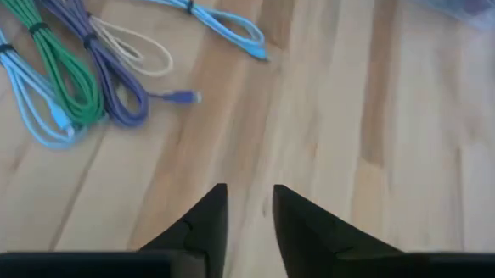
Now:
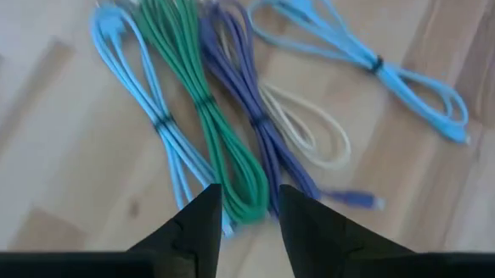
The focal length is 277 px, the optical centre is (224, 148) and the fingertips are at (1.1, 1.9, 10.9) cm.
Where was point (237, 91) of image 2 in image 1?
[68, 21]
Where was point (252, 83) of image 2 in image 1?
[80, 14]
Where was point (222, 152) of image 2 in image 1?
[57, 68]
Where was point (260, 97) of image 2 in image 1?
[91, 26]
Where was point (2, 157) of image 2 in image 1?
out of view
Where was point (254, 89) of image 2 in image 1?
[83, 19]
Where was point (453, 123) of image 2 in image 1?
[253, 42]
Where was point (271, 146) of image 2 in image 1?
[102, 61]
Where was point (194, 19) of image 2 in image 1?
out of view
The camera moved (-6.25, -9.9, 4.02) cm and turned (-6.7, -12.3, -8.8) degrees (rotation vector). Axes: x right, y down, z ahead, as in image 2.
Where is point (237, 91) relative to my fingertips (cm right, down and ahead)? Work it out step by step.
Same point in image 1: (68, 21)
Lens distortion: small
Without the rotation = (68, 21) rotated by (6.7, 12.3, 8.8) degrees = (154, -25)
Shift in y = -25 − 91 = -116 px
Pixels from centre = -25 − 148 = -173 px
Depth = (focal length × move down − pixels from centre × move ahead) / shift = (277 × (-9.9) − (-173) × 4.02) / (-116) = (-2742.3 − (-695.46)) / (-116) = -2046.84 / (-116) = 17.6 cm
Right of the camera = (x − centre x) × depth / focal length = (237 − 224) × 17.6 / 277 = 0.8 cm
Down from the camera = (y − centre y) × depth / focal length = (91 − 148) × 17.6 / 277 = -3.6 cm
Offset = (right, down, depth) − fingertips = (0.8, -3.6, 17.6) − (1.1, 1.9, 10.9) = (-0.3, -5.5, 6.7) cm
Between the fingers? no
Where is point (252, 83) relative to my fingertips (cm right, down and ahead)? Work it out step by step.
Same point in image 1: (80, 14)
Lens distortion: small
Without the rotation = (80, 14) rotated by (6.7, 12.3, 8.8) degrees = (165, -32)
Shift in y = -32 − 83 = -115 px
Pixels from centre = -32 − 148 = -180 px
Depth = (focal length × move down − pixels from centre × move ahead) / shift = (277 × (-9.9) − (-180) × 4.02) / (-115) = (-2742.3 − (-723.6)) / (-115) = -2018.7 / (-115) = 17.6 cm
Right of the camera = (x − centre x) × depth / focal length = (252 − 224) × 17.6 / 277 = 1.8 cm
Down from the camera = (y − centre y) × depth / focal length = (83 − 148) × 17.6 / 277 = -4.1 cm
Offset = (right, down, depth) − fingertips = (1.8, -4.1, 17.6) − (1.1, 1.9, 10.9) = (0.7, -6.0, 6.7) cm
Between the fingers? no
